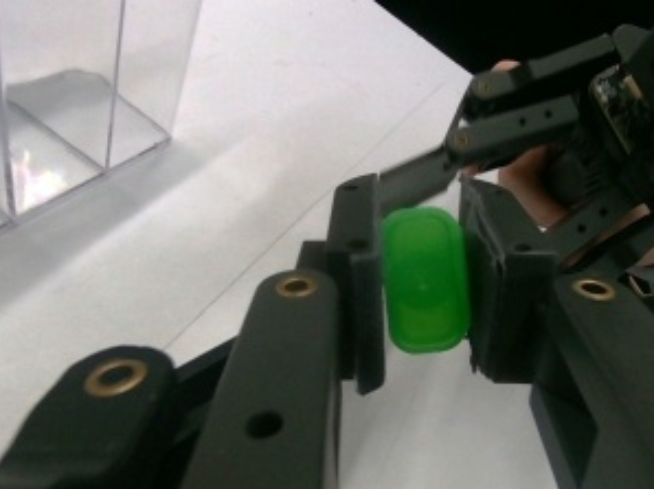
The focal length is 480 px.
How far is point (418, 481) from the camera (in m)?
0.187
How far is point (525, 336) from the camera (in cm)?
9.0
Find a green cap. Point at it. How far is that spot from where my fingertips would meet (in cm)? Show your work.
Where the fingertips would meet: pixel (407, 242), depth ≈ 10.8 cm
Green cap: pixel (426, 281), depth ≈ 10.0 cm
Forward = object depth − fingertip depth = 10.0 − 10.8 = -0.8 cm
Right of the fingertips ≈ 0.4 cm
Down from the fingertips ≈ 0.8 cm
Straight-line distance = √(forward² + right² + down²) = √((-0.8)² + 0.4² + 0.8²) = 1.2 cm
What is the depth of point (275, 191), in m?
0.245
